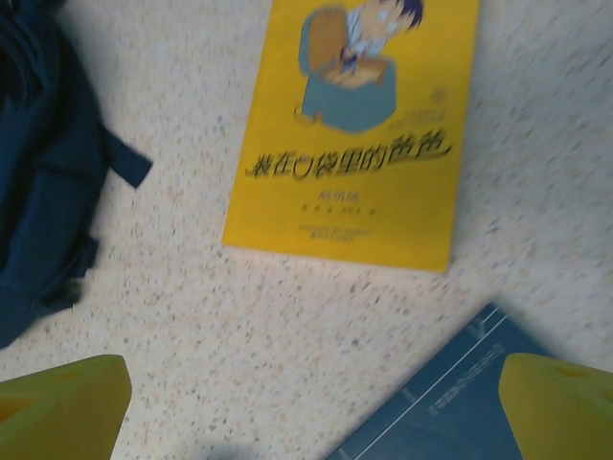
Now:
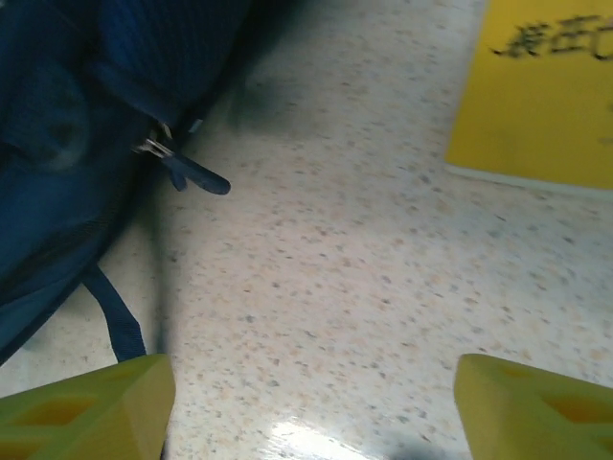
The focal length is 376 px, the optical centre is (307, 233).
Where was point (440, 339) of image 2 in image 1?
[232, 364]
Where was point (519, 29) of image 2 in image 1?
[259, 157]
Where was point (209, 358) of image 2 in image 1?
hidden
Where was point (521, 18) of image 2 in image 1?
[260, 151]
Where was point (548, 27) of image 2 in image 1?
[273, 157]
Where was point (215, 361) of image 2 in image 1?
hidden
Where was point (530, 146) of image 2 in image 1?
[266, 230]
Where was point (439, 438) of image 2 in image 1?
[234, 436]
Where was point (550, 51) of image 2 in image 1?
[273, 172]
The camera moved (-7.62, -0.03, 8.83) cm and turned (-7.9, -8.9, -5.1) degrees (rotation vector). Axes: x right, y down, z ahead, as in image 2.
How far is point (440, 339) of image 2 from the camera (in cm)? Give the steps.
Same point in image 1: (232, 364)
Lens distortion: small
Corrected for the turn = (232, 364) rotated by (7.9, 8.9, 5.1) degrees = (285, 302)
Shift in x = 285 − 440 = -155 px
Pixels from centre = 285 − 307 = -22 px
Depth = (focal length × move right − pixels from centre × move ahead) / shift = (376 × (-7.62) − (-22) × 8.83) / (-155) = (-2865.12 − (-194.26)) / (-155) = -2670.86 / (-155) = 17.2 cm
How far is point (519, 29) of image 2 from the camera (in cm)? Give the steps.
Same point in image 1: (259, 157)
Lens distortion: small
Corrected for the turn = (259, 157) rotated by (7.9, 8.9, 5.1) degrees = (326, 100)
Shift in x = 326 − 519 = -193 px
Pixels from centre = 326 − 307 = 19 px
Depth = (focal length × move right − pixels from centre × move ahead) / shift = (376 × (-7.62) − 19 × 8.83) / (-193) = (-2865.12 − 167.77) / (-193) = -3032.89 / (-193) = 15.7 cm
